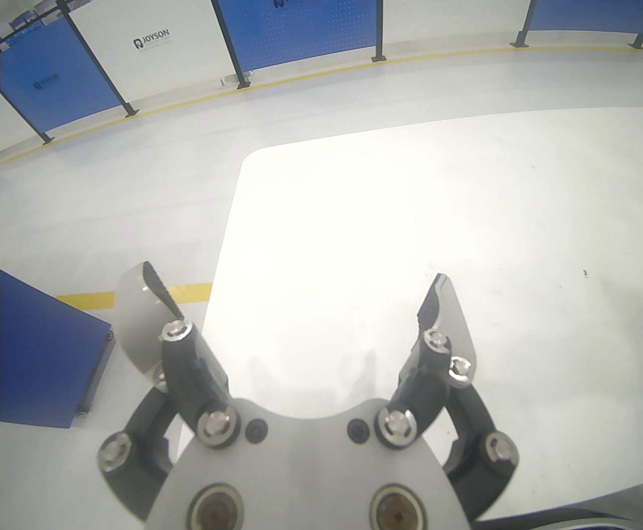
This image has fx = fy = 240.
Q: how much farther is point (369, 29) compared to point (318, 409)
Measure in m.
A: 2.06 meters
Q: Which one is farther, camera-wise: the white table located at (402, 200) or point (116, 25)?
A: point (116, 25)
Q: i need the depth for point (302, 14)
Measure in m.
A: 2.20 meters
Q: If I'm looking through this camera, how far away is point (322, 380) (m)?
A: 0.25 meters
